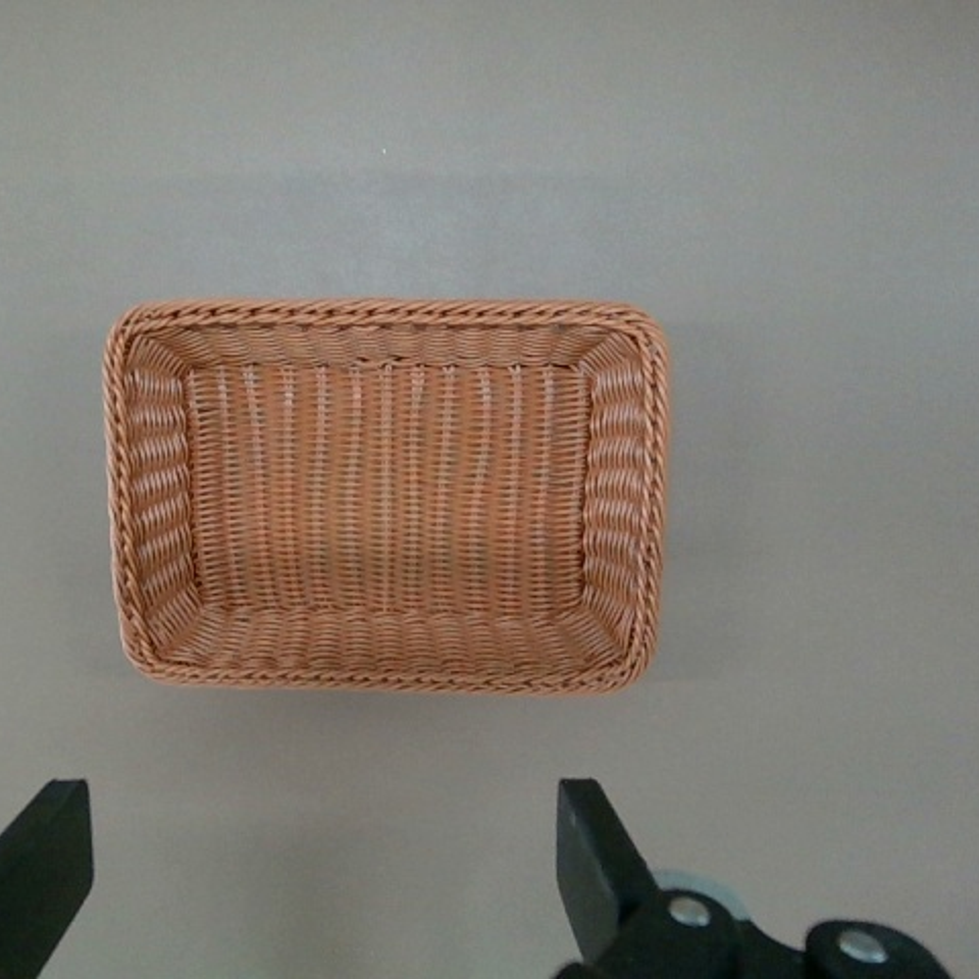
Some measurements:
Looking through the wrist camera, the vertical separation between the gripper's forward line and the brown basket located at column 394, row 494 is 3.1 cm up.
Projected onto the approach axis, the distance from the fingertips to the brown basket comes to 38.9 cm.
The TCP must translate sideways to align with the brown basket, by 2.3 cm right.
